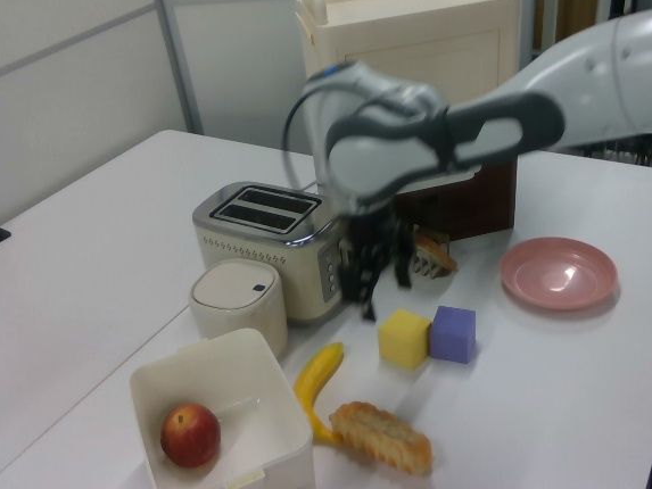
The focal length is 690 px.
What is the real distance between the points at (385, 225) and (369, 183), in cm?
17.7
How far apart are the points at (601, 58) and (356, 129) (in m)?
0.244
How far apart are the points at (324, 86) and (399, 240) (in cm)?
28.1
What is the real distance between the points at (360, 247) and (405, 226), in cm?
9.8
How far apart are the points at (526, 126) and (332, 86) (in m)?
0.256
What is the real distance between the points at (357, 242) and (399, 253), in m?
0.084
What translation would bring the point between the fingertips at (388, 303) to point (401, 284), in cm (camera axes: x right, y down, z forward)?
1.9, -2.3, 3.1
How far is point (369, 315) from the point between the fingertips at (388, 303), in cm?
5.5
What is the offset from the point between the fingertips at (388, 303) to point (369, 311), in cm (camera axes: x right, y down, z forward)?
-2.8, 0.5, -4.7
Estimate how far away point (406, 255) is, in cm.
98.3
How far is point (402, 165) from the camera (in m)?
0.704
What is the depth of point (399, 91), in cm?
77.9
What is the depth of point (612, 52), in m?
0.621
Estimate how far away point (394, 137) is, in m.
0.696
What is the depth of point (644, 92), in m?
0.607
